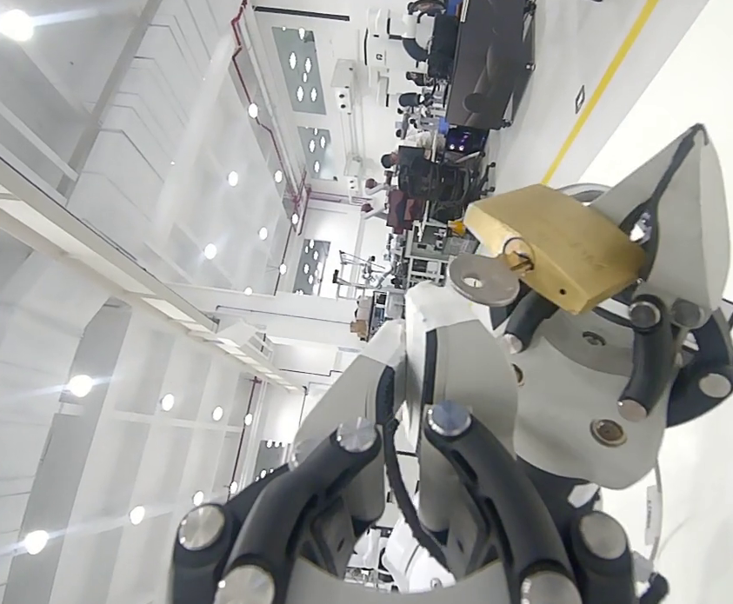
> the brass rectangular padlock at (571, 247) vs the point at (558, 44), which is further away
the point at (558, 44)
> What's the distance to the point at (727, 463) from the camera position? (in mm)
~275 millimeters
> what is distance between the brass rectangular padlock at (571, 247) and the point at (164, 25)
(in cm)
~457.8 centimeters
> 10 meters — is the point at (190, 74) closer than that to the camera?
yes
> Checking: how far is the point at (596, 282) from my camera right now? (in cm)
~12.0 centimeters
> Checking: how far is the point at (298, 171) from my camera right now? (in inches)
~262.6 inches
